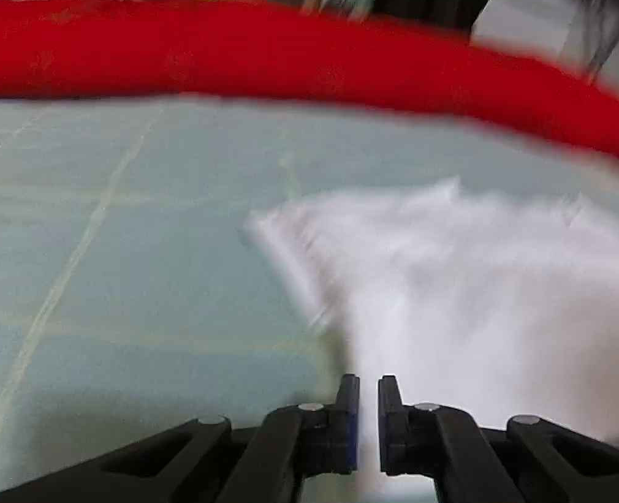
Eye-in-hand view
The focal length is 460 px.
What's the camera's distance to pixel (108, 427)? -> about 0.183m
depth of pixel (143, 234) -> about 0.313m
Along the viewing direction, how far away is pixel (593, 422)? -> about 0.217m
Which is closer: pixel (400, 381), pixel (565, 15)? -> pixel (400, 381)
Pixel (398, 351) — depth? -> about 0.243m
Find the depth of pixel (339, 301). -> about 0.271m
